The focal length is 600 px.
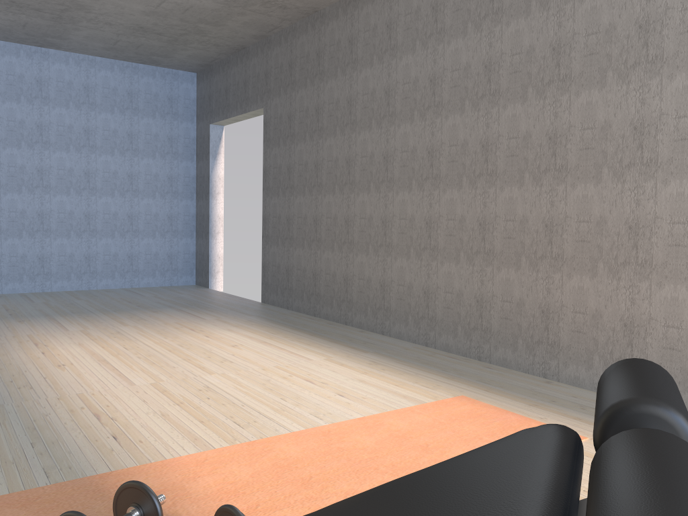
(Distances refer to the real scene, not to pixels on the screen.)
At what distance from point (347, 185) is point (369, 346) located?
4.85 ft

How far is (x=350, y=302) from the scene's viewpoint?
504 centimetres

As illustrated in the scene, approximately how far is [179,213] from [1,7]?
9.94 feet

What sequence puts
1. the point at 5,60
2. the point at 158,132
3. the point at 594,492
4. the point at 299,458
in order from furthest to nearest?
the point at 158,132 > the point at 5,60 > the point at 299,458 > the point at 594,492

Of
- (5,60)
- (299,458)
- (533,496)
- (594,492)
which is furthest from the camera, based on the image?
(5,60)

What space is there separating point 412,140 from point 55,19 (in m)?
3.83

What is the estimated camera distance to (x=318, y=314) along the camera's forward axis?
5447 millimetres

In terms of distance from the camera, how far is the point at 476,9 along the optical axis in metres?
3.83

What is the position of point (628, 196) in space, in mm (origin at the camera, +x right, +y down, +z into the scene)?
(1449, -313, 3034)

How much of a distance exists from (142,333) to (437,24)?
3.13 m

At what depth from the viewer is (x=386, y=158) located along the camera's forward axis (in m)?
4.61

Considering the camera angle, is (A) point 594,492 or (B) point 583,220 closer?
(A) point 594,492

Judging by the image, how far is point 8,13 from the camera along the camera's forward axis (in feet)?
18.3

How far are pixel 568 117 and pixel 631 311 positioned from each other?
1.10 metres

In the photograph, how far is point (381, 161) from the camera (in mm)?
4660

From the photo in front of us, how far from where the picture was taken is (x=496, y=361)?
3.76 metres

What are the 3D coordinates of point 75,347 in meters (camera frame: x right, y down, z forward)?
(-1.82, 0.60, 4.04)

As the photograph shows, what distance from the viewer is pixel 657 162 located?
291cm

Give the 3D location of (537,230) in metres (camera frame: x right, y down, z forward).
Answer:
(1.13, -0.16, 3.49)

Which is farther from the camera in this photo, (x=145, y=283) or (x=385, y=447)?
(x=145, y=283)

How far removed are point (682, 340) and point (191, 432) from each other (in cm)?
230

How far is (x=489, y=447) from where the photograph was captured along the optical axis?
66 cm

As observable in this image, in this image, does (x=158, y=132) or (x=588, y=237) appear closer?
(x=588, y=237)
